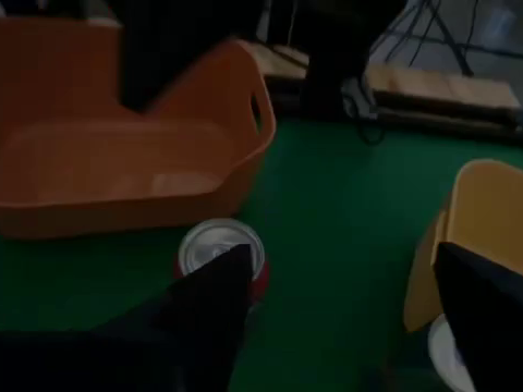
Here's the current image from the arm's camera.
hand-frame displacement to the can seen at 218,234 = left by 66 mm, down by 51 mm, forward by 119 mm
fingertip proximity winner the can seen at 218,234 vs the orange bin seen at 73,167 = the can
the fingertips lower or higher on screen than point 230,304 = higher
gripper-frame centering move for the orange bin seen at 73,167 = left by 252 mm, down by 45 mm
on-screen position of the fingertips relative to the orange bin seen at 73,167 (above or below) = below
